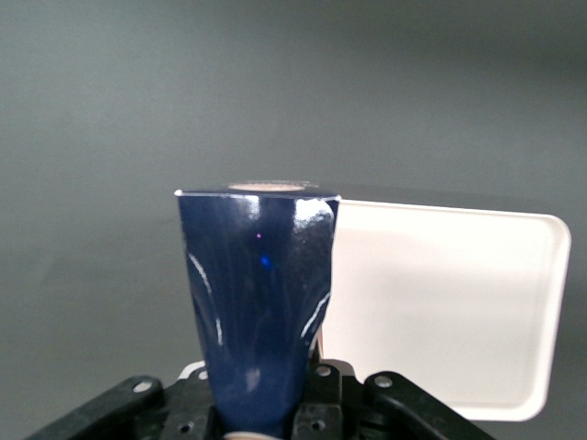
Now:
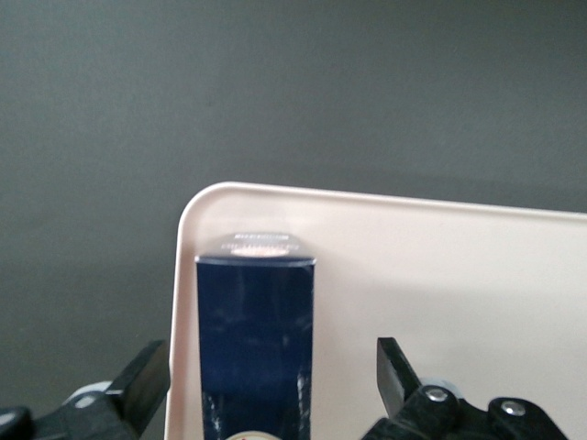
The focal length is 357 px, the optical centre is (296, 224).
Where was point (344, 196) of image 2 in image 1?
[346, 207]
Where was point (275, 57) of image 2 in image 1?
[307, 127]
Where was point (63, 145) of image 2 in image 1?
[188, 178]
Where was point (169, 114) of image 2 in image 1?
[247, 160]
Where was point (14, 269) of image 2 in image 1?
[161, 248]
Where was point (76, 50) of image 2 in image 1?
[195, 125]
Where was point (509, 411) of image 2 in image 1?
on the gripper
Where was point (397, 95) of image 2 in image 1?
[377, 148]
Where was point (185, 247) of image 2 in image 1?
hidden
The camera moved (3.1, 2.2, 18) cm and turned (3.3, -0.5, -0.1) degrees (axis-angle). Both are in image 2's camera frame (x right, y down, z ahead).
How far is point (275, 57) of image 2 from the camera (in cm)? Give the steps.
In image 1: (307, 127)
Lens distortion: small
Corrected for the turn = (307, 127) rotated by (-3.3, 0.5, 0.1) degrees = (310, 149)
Disparity in y = 149 - 57 = 92 px
Pixels from centre = 149 - 224 = -75 px
Depth = (focal length * move down - pixels from centre * move ahead) / disparity = (357 * 2.2 - (-75) * 18) / 92 = (785.4 - (-1350)) / 92 = 2135.4 / 92 = 23.2 cm
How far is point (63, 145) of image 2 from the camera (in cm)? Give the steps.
In image 1: (188, 178)
Lens distortion: small
Corrected for the turn = (188, 178) rotated by (-3.3, 0.5, 0.1) degrees = (192, 199)
Disparity in x = 192 - 63 = 129 px
Pixels from centre = 192 - 296 = -104 px
Depth = (focal length * move right - pixels from centre * move ahead) / disparity = (357 * 3.1 - (-104) * 18) / 129 = (1106.7 - (-1872)) / 129 = 2978.7 / 129 = 23.1 cm
